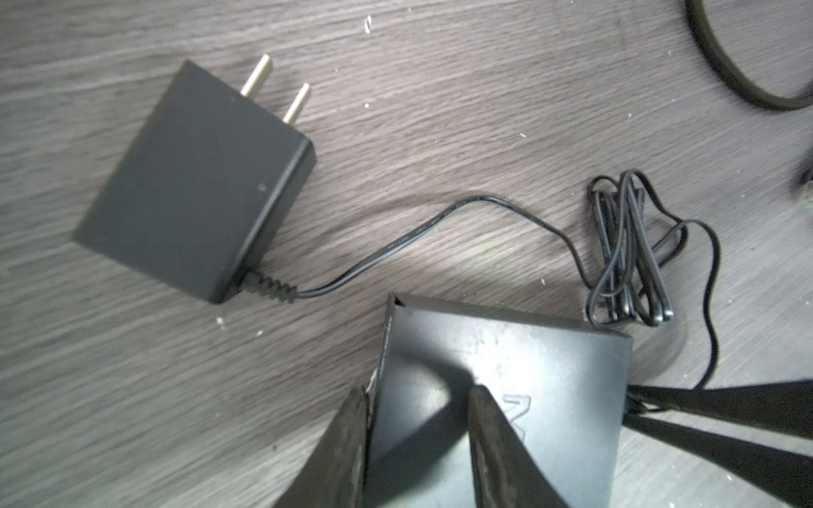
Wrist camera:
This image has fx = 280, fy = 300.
> To aim the TCP right at the plug located at 184,216, is that up or down in the image?
up
> Where does the plug located at 184,216 sit laterally compared with the fingertips, in cm? No need to be exact.
left 6 cm
> How much distance separates the camera from the plug located at 184,216, in cm? No need to be exact.
7 cm
